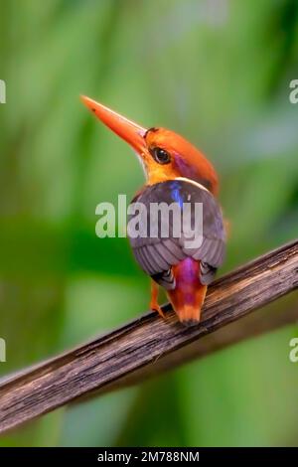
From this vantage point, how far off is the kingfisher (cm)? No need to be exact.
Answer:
Roughly 48 cm
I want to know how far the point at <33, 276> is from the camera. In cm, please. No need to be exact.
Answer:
Roughly 49 cm
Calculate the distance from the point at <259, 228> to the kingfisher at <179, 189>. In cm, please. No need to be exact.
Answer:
Roughly 4 cm
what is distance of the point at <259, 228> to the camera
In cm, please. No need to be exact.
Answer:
Roughly 49 cm
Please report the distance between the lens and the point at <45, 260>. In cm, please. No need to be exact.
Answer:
Roughly 49 cm
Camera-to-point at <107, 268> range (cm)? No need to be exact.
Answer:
Roughly 49 cm
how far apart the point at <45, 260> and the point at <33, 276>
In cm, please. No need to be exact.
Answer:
Roughly 1 cm
